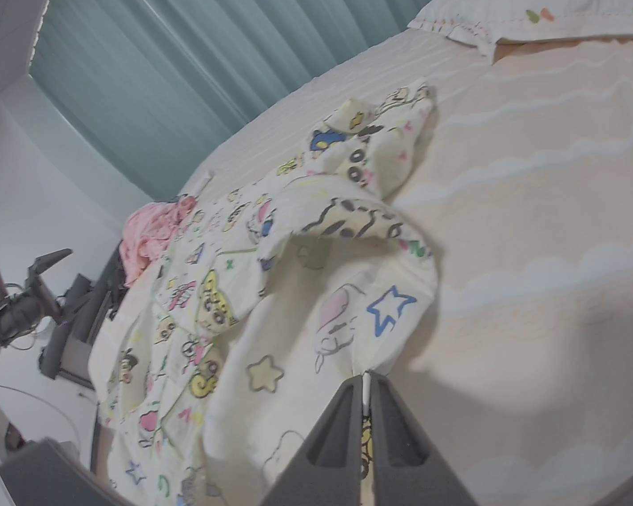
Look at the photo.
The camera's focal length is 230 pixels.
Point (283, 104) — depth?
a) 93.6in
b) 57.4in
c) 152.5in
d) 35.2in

d

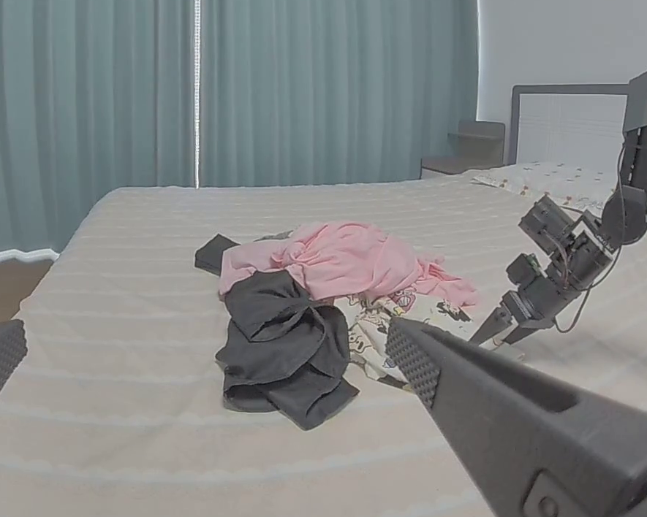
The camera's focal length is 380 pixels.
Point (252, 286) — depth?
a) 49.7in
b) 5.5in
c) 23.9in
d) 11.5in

c

